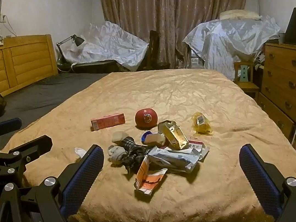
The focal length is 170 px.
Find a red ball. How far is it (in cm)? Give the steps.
Position in the image: (146, 118)
Edge pixels: (134, 118), (157, 118)
Size in the image = 157 - 134 = 23 px
Physical size ≈ 8.1 cm
Depth = focal length × physical size / size in the image = 170 × 8.1 / 23 = 59.9 cm
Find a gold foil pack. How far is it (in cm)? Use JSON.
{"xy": [173, 134], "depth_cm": 46.1}
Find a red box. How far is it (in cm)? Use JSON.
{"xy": [108, 121], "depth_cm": 59.0}
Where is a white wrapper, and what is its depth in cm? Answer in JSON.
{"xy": [174, 156], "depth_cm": 38.4}
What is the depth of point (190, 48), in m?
2.360
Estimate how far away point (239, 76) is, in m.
2.041
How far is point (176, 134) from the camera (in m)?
0.465
